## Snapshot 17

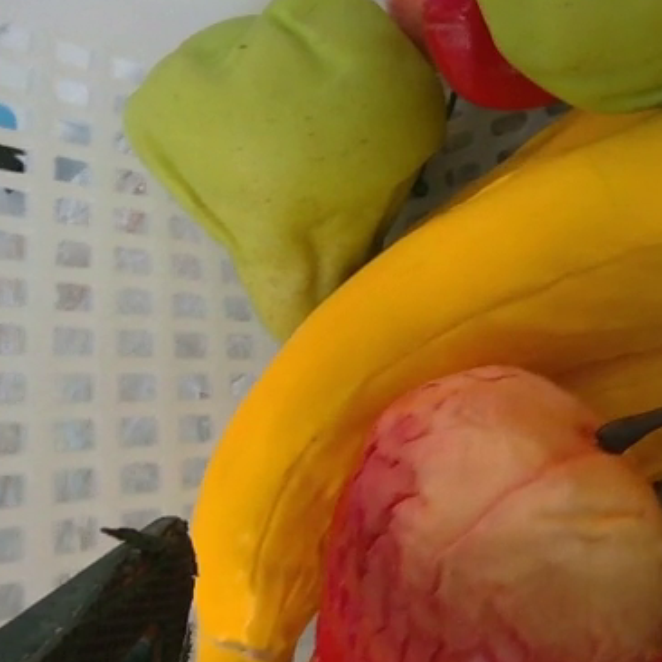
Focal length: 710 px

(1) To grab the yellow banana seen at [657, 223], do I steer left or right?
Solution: right
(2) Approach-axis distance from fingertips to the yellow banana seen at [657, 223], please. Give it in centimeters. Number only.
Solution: 1.9
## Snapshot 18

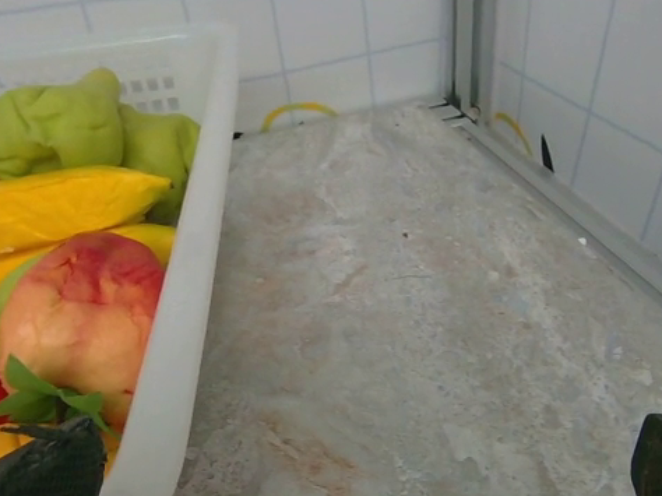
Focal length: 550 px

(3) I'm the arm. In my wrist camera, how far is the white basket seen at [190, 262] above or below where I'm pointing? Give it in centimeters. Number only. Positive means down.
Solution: -0.2
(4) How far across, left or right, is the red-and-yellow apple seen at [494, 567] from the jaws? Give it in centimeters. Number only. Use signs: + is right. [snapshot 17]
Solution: 0.6
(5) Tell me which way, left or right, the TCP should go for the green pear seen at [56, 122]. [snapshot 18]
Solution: left
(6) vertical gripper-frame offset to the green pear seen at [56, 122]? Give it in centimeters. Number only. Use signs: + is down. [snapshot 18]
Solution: -1.3
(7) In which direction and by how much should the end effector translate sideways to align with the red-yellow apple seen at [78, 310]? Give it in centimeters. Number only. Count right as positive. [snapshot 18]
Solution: -8.5
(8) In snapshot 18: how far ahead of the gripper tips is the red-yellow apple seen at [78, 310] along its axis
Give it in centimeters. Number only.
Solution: 6.6
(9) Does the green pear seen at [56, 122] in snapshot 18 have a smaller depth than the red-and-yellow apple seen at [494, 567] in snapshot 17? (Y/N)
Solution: N
